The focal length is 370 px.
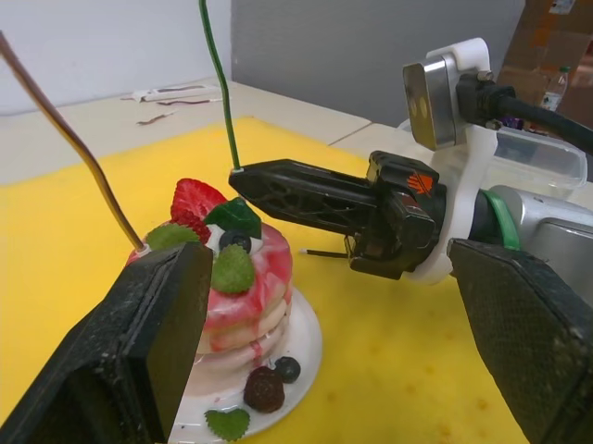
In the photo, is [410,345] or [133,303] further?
[410,345]

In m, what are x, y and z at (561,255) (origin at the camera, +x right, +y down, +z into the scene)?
(0.129, 0.016, 0.171)

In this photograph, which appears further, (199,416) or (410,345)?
(410,345)

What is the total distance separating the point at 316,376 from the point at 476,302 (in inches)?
5.35

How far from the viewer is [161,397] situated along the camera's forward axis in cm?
6.2

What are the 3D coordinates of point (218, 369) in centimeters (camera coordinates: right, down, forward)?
(-3.3, 6.5, 16.2)

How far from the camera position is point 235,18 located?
801mm

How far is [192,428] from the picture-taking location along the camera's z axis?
0.157 m

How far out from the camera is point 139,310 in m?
0.063

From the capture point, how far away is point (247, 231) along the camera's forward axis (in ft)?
0.552

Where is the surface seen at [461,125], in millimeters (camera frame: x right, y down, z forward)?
(73, -42, 154)

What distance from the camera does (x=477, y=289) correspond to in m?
0.084

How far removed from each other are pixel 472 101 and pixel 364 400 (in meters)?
0.153

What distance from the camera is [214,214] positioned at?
0.544 ft

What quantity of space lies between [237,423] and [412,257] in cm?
11.1

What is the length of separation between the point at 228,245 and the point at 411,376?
0.432 feet

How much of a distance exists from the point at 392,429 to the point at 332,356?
0.160ft

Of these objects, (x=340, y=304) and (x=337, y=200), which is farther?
(x=340, y=304)

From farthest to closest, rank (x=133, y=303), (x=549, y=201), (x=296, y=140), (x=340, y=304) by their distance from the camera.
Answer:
(x=296, y=140) > (x=340, y=304) > (x=549, y=201) > (x=133, y=303)

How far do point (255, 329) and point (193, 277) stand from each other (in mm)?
91

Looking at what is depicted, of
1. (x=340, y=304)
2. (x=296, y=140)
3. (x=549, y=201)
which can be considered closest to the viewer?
(x=549, y=201)

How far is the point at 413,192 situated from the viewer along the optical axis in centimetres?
16.6

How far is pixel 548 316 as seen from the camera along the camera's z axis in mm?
62
